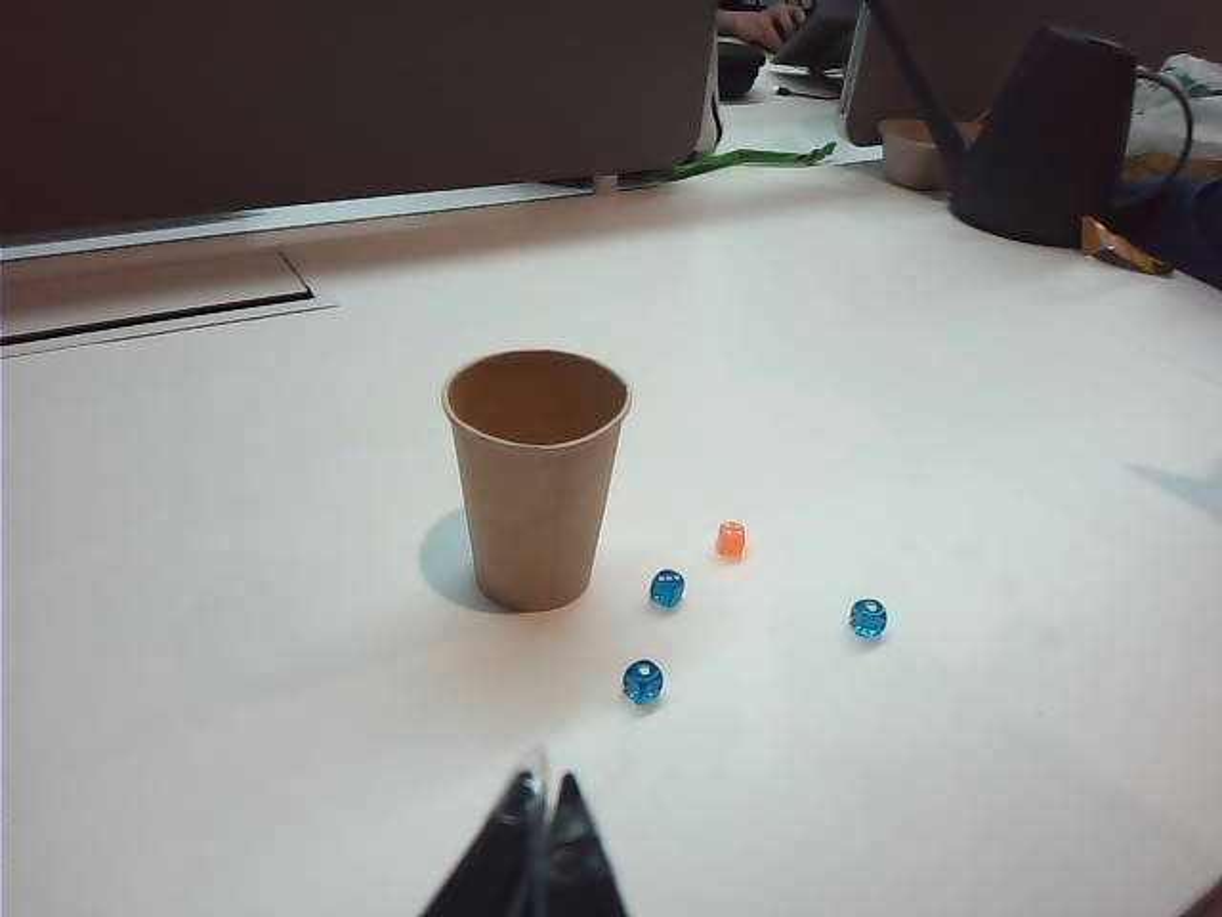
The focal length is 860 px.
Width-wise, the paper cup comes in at 6 cm.
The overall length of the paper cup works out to 11 cm.
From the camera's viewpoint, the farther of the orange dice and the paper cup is the orange dice.
